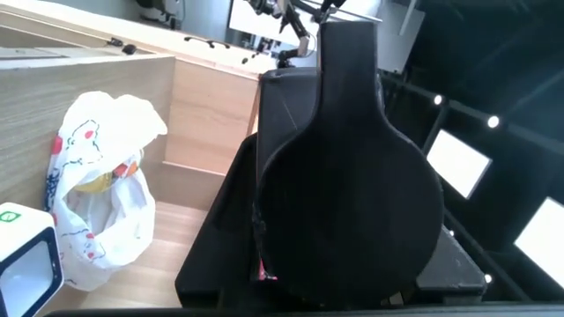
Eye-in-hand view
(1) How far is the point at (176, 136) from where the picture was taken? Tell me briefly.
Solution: It's roughly 89.0 cm from the lens.
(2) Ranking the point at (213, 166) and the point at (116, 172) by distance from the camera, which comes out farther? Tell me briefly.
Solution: The point at (213, 166) is deeper.
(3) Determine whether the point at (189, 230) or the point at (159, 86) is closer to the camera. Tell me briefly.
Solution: Closer: the point at (159, 86)
